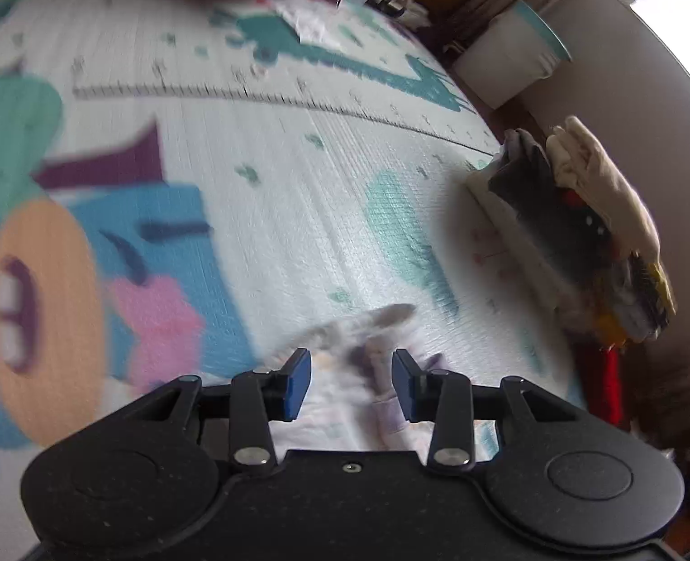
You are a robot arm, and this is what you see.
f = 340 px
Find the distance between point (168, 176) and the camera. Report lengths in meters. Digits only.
0.236
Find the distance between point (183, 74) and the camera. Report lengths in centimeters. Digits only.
28.8
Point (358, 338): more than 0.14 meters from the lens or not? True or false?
True.
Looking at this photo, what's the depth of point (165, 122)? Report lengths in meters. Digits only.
0.253
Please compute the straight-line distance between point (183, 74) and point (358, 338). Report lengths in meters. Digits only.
0.332
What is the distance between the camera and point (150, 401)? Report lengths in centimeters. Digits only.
7.4
